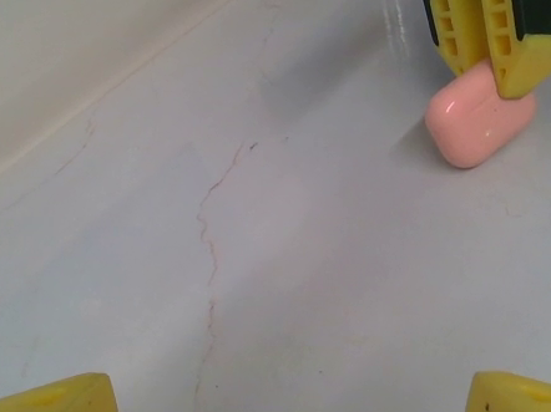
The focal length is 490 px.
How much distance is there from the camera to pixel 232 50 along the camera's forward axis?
18.22 inches

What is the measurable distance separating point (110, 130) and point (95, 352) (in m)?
0.23

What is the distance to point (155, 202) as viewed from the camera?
0.34 metres

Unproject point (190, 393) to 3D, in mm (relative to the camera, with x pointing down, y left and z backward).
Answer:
(88, 40, -229)

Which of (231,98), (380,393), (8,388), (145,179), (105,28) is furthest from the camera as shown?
(105,28)

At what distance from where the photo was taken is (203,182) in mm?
338

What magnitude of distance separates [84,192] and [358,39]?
0.25 metres

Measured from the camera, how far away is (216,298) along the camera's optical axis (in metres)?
0.26

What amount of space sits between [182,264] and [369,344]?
126 mm

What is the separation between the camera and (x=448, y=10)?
0.26m

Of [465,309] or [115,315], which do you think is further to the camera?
[115,315]

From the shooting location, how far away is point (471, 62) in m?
0.26

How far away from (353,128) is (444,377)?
0.18 meters

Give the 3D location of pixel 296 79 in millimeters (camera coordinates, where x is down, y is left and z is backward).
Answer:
(-100, -16, -389)

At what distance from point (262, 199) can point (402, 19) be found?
0.20 meters

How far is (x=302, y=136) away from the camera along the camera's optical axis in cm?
33.5

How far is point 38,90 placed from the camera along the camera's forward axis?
0.48 metres

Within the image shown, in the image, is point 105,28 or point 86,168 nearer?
point 86,168

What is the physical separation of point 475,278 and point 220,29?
0.39 metres

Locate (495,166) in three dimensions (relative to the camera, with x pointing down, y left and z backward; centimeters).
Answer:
(-2.1, -11.7, -25.8)

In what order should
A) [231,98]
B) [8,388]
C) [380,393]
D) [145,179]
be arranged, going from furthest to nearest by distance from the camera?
[231,98]
[145,179]
[8,388]
[380,393]

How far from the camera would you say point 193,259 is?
28.9 centimetres

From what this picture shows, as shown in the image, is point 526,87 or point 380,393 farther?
point 526,87
